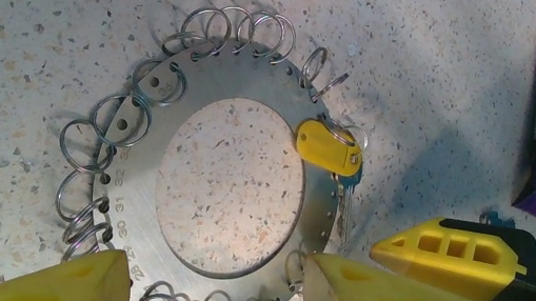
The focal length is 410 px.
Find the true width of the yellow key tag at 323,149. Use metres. Approximately 0.021 metres.
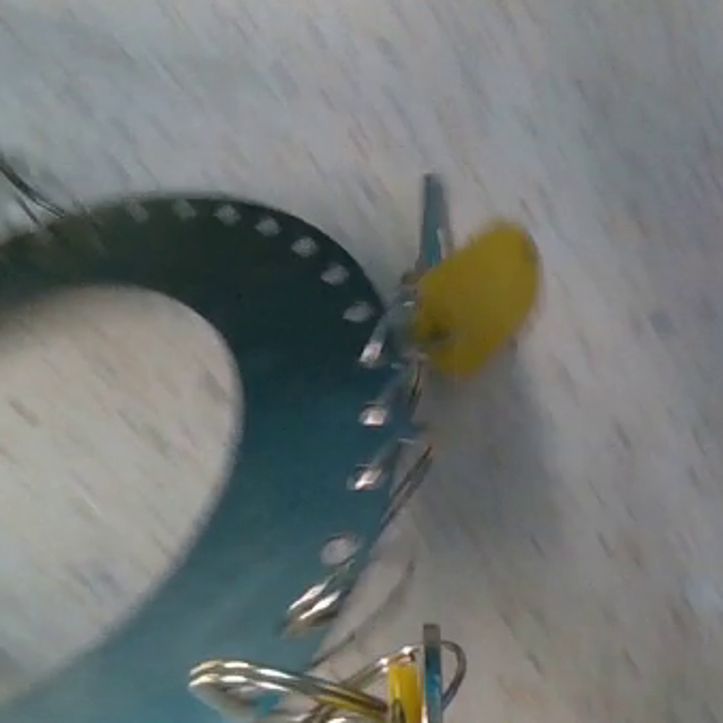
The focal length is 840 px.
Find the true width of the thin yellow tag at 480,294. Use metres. Approximately 0.023 metres.
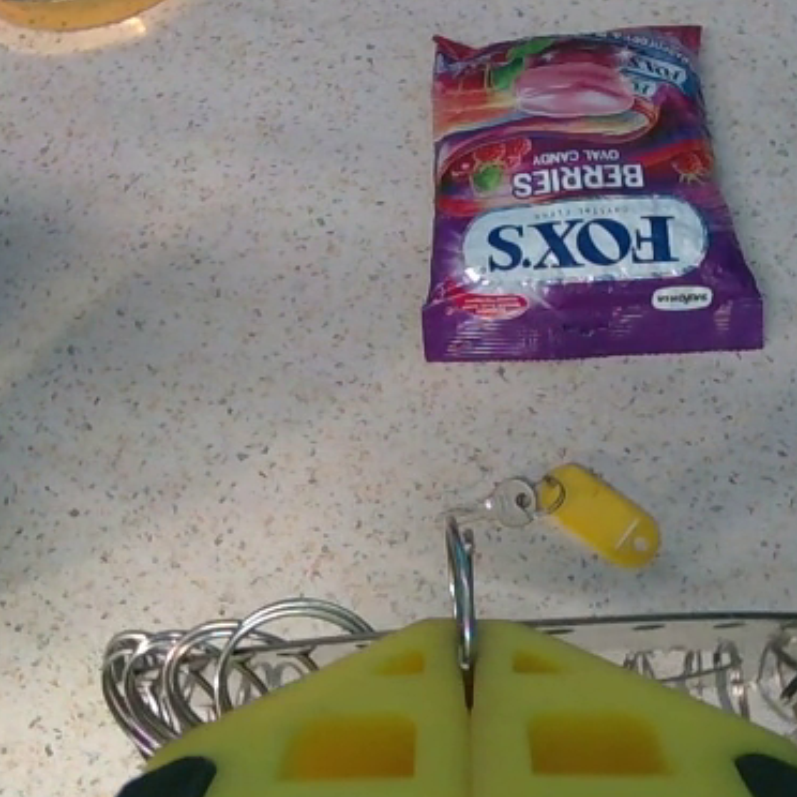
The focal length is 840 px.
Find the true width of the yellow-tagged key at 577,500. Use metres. Approximately 0.023 metres.
